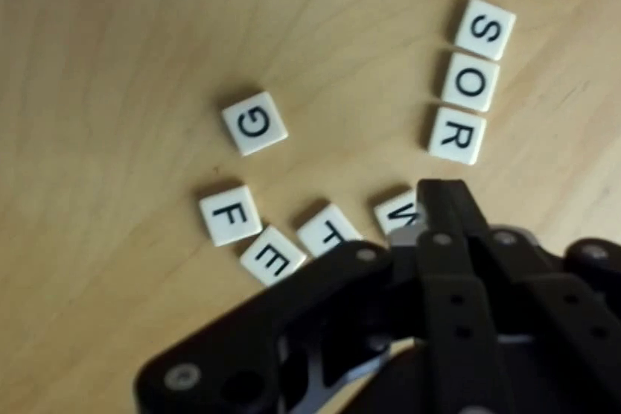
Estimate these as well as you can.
[request] Does the white tile located at 252,117 fit in 3.9 cm of space side to side?
[reply] yes
[request] How far into the scene is the white tile located at 252,117, counting from the camera? [centimeters] Leave out the unit.
[reply] 19.8
